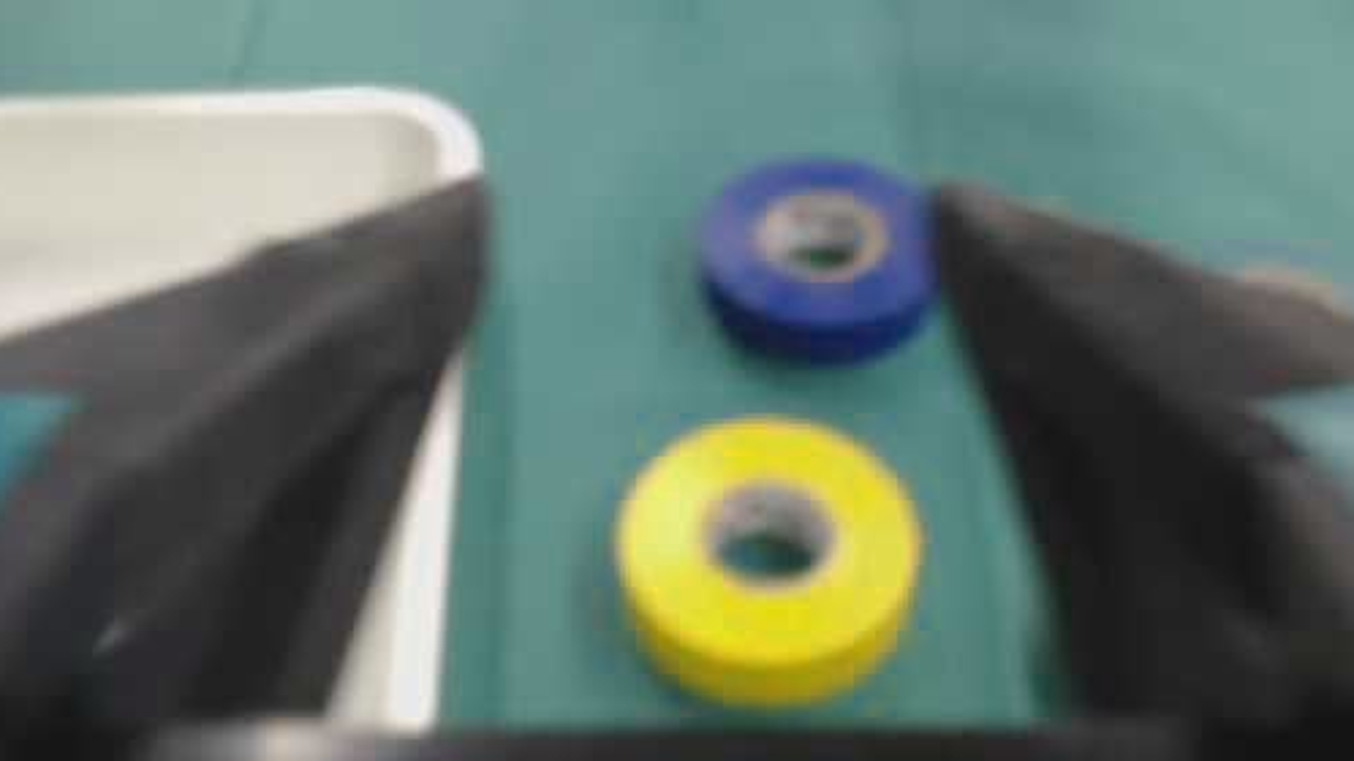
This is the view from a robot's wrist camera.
Compute the depth of the yellow tape roll in camera coordinates. (in inches)
=> 16.4 inches
Does the yellow tape roll measure less than 6.5 inches from side to side?
=> yes
